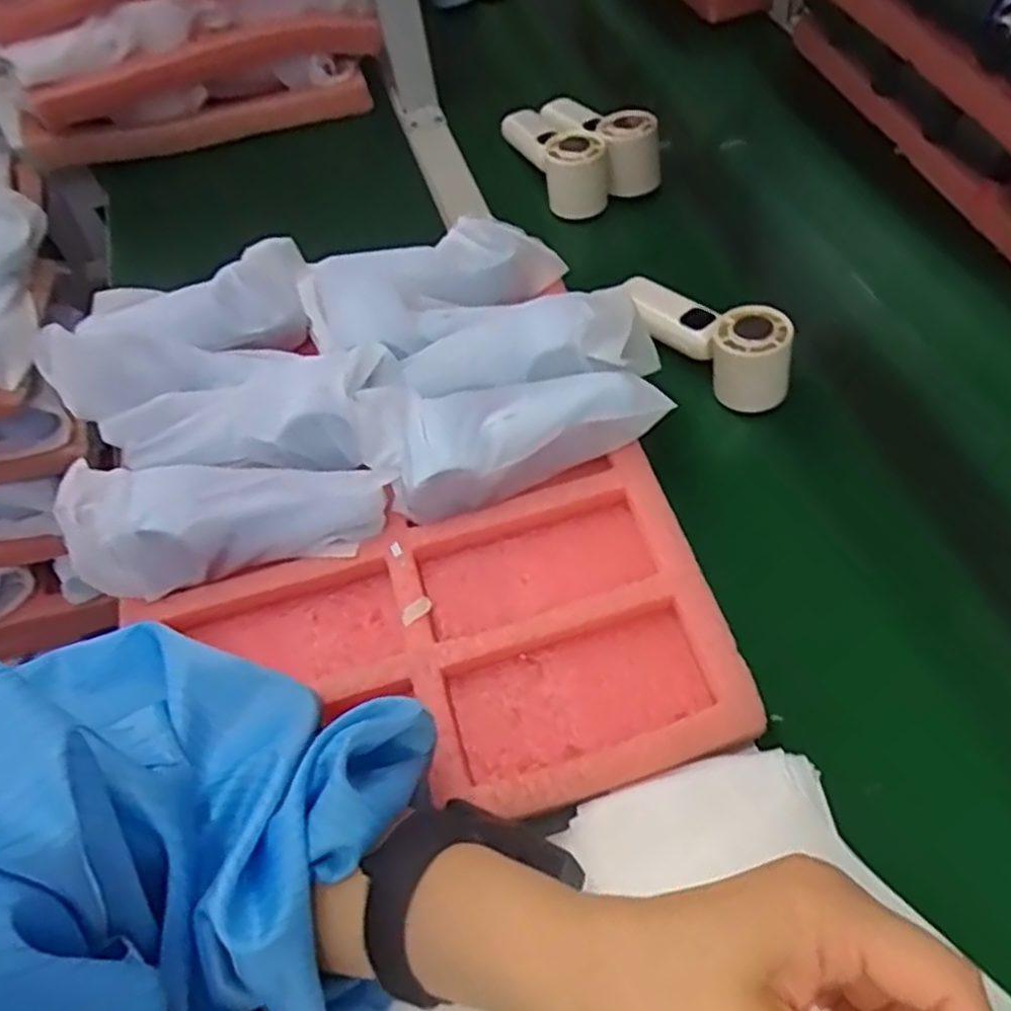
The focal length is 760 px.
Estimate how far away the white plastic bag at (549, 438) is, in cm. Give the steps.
Edges: (403, 446), (670, 411)
Real size ≈ 17.3 cm
Size in the image = √((670 − 403)² + (446 − 411)²) = 269 px
Depth = focal length × real size / size in the image = 760 × 17.3 / 269 = 48.9 cm
